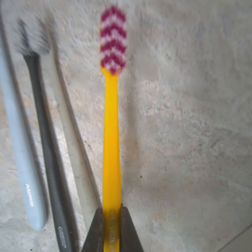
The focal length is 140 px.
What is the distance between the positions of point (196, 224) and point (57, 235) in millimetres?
115

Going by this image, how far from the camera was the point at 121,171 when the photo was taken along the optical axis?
11.3cm

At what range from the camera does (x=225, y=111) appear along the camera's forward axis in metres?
0.111

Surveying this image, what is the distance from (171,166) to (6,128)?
5.44 inches

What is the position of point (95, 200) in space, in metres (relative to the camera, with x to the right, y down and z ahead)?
(-0.027, 0.059, 0.115)

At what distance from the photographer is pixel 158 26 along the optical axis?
10.5 centimetres

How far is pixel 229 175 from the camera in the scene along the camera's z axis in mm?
115

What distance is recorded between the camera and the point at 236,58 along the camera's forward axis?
108 millimetres

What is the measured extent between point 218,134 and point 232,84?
33 mm

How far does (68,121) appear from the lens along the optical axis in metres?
0.107

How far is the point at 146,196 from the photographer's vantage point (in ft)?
0.377

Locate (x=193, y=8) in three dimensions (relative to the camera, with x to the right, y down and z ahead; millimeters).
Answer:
(45, -74, 105)

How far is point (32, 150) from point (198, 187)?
0.452 ft

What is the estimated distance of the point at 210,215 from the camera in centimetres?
11.7
